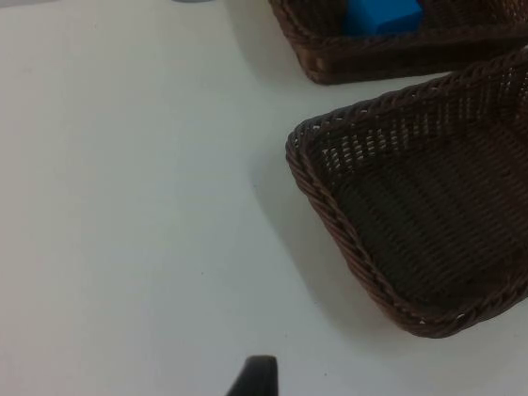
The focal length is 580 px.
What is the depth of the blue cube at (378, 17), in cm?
53.4
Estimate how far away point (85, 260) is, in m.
0.428
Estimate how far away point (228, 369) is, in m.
0.398
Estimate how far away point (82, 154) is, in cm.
47.7
